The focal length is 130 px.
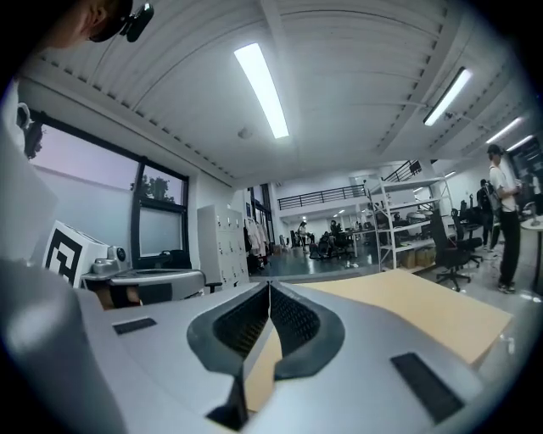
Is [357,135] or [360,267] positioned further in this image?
[360,267]

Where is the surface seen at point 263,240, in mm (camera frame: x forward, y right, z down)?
(3633, -221, 603)

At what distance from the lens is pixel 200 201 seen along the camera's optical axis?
84.11 inches

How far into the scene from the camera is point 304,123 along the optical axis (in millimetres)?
1691

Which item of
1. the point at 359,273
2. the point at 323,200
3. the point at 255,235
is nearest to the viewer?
the point at 359,273

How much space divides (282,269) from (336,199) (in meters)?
3.329

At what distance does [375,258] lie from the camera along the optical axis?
2.554 metres

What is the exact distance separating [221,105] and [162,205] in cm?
167.7

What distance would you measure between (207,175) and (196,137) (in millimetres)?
839

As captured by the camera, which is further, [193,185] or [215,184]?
[215,184]

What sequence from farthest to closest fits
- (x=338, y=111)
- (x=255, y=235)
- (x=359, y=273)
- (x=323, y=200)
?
(x=323, y=200) > (x=255, y=235) > (x=359, y=273) > (x=338, y=111)

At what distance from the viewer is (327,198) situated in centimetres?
467.8

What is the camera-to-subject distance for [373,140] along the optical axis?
1996 mm

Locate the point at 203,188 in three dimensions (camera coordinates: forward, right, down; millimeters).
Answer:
(2230, -1285, -582)

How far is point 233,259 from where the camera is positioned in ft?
7.071

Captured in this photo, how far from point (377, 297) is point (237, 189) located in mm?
3328

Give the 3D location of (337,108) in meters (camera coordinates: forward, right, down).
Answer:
(1.377, 0.948, -1.599)

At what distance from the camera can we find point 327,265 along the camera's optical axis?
2.997m

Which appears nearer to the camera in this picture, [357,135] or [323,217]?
[357,135]

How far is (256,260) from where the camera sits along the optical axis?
3.272 meters

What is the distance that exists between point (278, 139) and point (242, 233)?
1.921 m

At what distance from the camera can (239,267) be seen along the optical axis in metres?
2.286

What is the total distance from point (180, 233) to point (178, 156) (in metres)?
1.307
